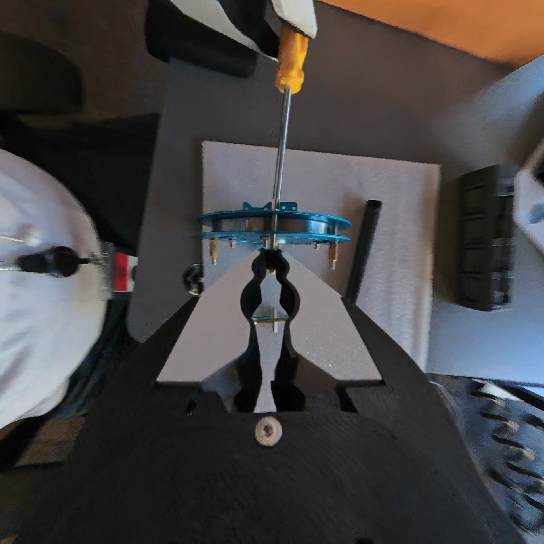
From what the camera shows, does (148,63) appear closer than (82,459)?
No

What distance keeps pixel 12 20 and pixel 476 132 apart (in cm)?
136.4

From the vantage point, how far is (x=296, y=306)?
91 millimetres

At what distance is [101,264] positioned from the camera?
292mm

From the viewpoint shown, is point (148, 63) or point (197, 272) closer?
point (197, 272)

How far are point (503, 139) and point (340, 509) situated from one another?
0.443 m

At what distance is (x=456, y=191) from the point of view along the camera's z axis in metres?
0.292

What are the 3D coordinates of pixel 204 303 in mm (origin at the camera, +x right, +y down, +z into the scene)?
(-28, 13, 92)

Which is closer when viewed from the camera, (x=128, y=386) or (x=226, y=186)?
(x=128, y=386)

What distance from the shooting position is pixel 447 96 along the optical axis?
278 mm

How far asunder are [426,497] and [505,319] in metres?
0.422

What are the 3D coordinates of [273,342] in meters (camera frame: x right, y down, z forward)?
(0.001, 0.080, 0.258)

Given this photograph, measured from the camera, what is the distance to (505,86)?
292 millimetres

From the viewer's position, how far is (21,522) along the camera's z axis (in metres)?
0.309

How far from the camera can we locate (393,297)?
0.932ft

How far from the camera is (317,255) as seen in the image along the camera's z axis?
0.260 meters

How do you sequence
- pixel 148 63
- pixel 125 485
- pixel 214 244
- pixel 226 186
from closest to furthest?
pixel 125 485, pixel 214 244, pixel 226 186, pixel 148 63

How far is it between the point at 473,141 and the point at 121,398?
42.3 cm

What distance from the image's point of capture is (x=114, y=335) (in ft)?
1.134

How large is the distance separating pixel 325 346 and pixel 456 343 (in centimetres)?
34.6

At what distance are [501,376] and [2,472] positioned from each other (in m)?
0.713

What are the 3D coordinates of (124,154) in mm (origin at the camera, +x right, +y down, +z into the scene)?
(-213, -169, 328)

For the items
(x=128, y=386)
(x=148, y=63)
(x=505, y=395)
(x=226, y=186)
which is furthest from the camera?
(x=505, y=395)
